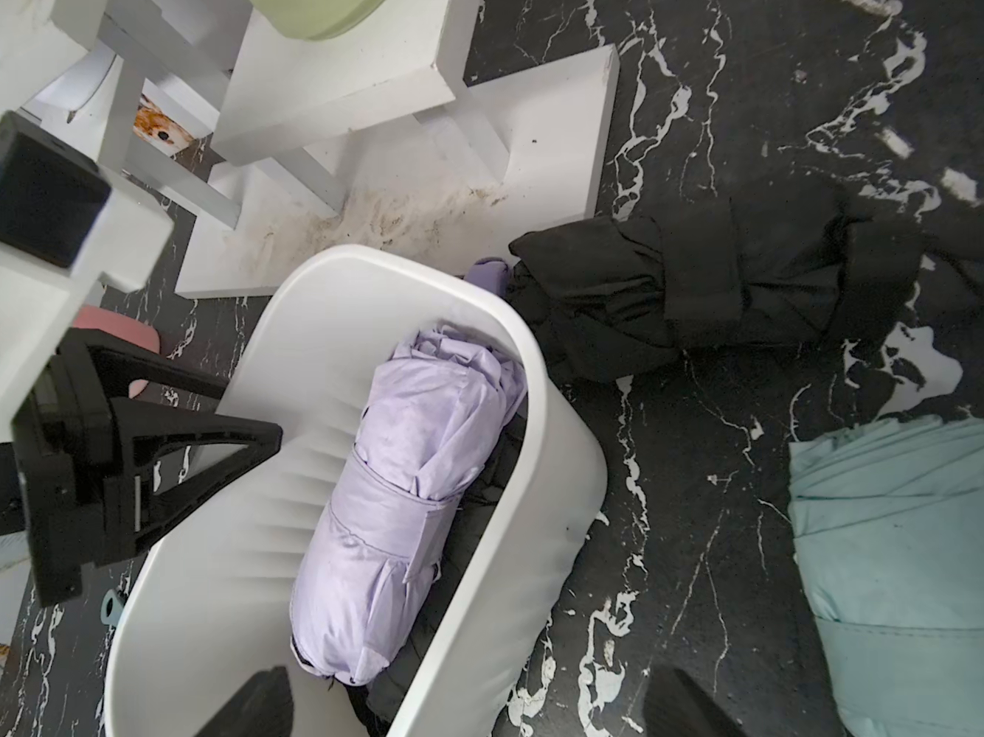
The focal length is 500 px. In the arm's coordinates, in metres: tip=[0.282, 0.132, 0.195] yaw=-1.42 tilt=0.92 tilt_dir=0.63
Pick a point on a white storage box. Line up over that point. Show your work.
White storage box: pixel (203, 631)
Where the gripper would land: (663, 631)
Error right in the image: about -0.215 m
Error up in the image: about -0.004 m
Image right, in the arm's axes = (cos(yaw), sin(yaw)) = (cos(-1.42), sin(-1.42)) = (0.150, -0.989)
Image up, in the arm's axes = (-sin(yaw), cos(yaw)) = (0.989, 0.150)
Move = error right * image right + error up * image up = -0.215 * (0.150, -0.989) + (-0.004) * (0.989, 0.150) = (-0.036, 0.212) m
Goal = tip + move = (0.282, 0.132) + (-0.036, 0.212) = (0.246, 0.344) m
Distance to move = sqrt((-0.036)^2 + 0.212^2) = 0.215 m
Already lined up (within 0.02 m)? 0.215 >= 0.02, so no
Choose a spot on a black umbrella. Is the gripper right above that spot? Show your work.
Black umbrella: pixel (773, 266)
Where the gripper would land: (663, 631)
Error right in the image: about 0.070 m
Error up in the image: about 0.141 m
Image right, in the arm's axes = (cos(yaw), sin(yaw)) = (cos(-1.42), sin(-1.42)) = (0.150, -0.989)
Image up, in the arm's axes = (-sin(yaw), cos(yaw)) = (0.989, 0.150)
Move = error right * image right + error up * image up = 0.070 * (0.150, -0.989) + 0.141 * (0.989, 0.150) = (0.150, -0.048) m
Goal = tip + move = (0.282, 0.132) + (0.150, -0.048) = (0.432, 0.084) m
Distance to move = sqrt(0.150^2 + (-0.048)^2) = 0.157 m
Lined up (within 0.02 m)? 0.157 >= 0.02, so no
